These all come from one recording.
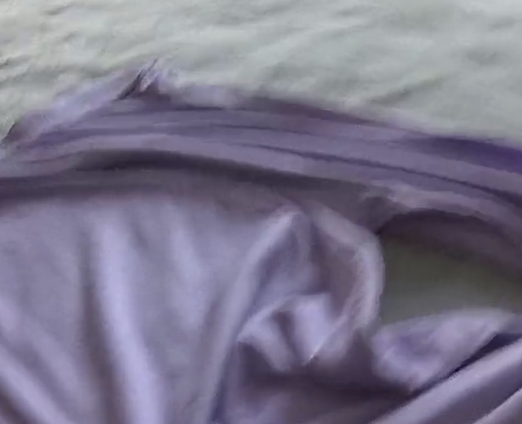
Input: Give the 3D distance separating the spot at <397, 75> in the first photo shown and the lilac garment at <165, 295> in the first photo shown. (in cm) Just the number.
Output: 23.3
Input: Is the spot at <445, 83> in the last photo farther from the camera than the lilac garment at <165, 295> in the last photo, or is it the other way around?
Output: spot at <445, 83> in the last photo
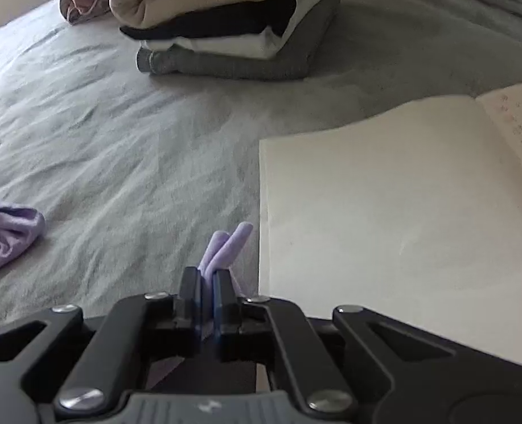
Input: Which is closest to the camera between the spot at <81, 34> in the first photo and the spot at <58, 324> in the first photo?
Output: spot at <58, 324> in the first photo
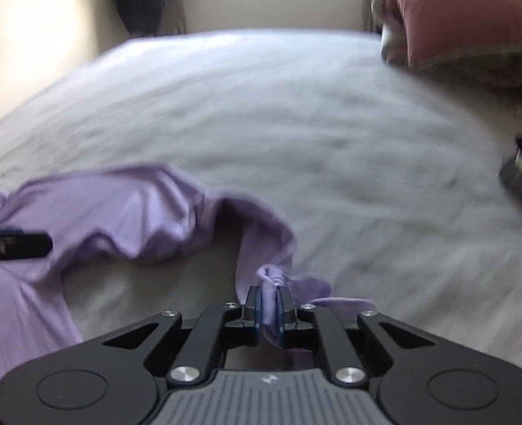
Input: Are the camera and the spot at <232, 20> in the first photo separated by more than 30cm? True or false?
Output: True
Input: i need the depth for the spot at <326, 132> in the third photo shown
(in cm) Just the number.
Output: 36.0
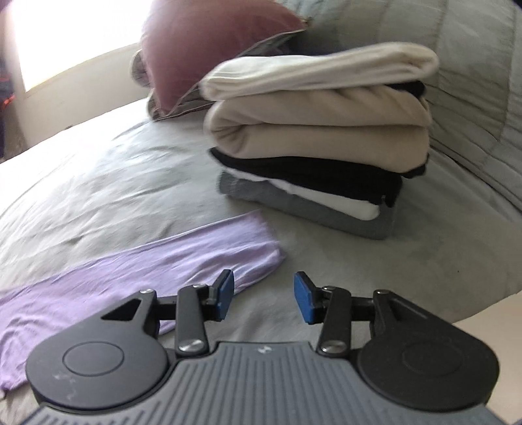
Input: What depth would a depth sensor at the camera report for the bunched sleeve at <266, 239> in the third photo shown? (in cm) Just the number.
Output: 19.9
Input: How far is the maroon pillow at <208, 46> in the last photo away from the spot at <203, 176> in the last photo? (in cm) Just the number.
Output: 33.9
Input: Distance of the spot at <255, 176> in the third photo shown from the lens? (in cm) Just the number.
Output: 29.8
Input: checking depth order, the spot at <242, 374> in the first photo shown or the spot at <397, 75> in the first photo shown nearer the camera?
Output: spot at <242, 374> in the first photo shown
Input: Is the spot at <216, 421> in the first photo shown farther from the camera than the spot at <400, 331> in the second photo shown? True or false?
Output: True
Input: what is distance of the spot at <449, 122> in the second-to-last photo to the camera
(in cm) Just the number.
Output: 37.6
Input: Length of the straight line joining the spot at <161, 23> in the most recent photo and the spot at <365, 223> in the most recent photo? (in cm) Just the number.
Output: 66.9
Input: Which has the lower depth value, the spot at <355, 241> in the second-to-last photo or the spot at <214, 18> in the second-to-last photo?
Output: spot at <355, 241> in the second-to-last photo
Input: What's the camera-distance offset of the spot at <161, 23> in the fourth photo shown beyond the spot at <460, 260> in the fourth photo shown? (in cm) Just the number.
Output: 26.0
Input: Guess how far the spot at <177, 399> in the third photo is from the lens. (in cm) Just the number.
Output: 4.8
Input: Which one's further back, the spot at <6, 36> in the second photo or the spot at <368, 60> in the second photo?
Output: spot at <6, 36> in the second photo
